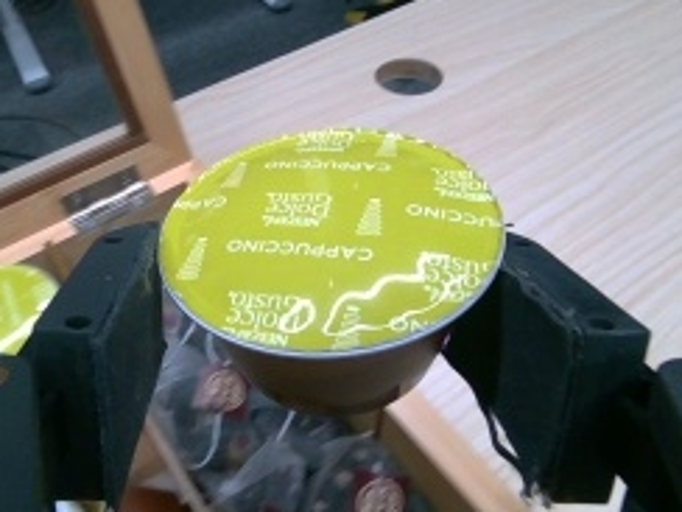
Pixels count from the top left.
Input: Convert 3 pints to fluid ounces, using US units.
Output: 48 US fluid ounces
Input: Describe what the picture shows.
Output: A black gripper holds a coffee capsule with a yellow-green printed lid above an open wooden box containing wrapped sachets, beside a light wooden table.
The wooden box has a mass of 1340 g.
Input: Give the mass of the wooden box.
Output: The wooden box has a mass of 1340 g.
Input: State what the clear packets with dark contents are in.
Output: The clear packets are in the open wooden box.
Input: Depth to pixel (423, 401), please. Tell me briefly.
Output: Estimated at 20.8 cm.
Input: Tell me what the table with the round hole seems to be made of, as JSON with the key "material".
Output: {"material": "wood"}
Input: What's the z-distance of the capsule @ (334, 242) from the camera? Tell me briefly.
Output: The capsule @ (334, 242) sits about 9.1 cm away.
